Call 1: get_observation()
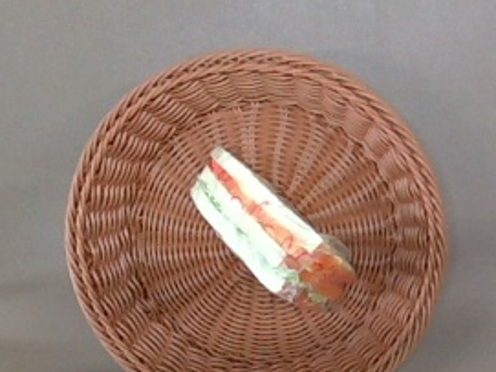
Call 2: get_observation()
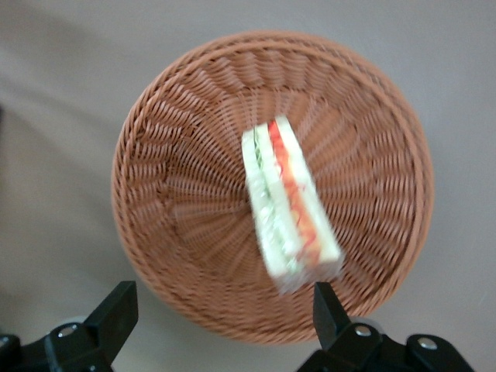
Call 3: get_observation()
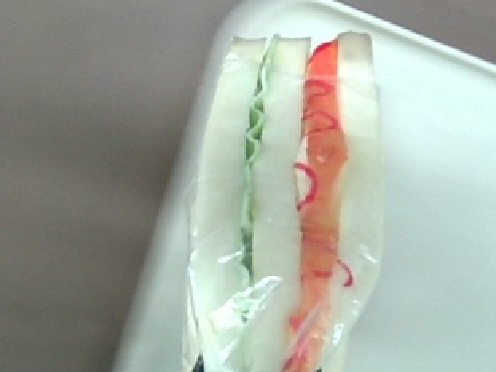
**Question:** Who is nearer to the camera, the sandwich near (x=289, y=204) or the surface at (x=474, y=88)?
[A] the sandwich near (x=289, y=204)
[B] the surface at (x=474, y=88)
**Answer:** [A]

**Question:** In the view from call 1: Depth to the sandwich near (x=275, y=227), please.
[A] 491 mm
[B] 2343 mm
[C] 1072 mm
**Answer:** [A]

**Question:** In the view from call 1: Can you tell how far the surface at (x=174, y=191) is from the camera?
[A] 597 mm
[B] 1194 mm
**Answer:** [A]

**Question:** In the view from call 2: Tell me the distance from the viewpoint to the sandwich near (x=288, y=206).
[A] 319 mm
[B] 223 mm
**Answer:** [B]

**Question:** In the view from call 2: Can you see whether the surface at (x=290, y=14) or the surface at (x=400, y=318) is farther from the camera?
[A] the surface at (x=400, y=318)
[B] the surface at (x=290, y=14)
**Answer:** [A]

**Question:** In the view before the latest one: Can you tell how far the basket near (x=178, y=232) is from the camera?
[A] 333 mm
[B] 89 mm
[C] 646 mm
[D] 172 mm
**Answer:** [A]

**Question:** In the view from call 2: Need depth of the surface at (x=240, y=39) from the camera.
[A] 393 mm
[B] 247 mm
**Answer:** [B]

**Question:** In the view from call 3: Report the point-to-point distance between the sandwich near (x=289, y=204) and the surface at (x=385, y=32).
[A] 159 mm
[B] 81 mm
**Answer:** [A]

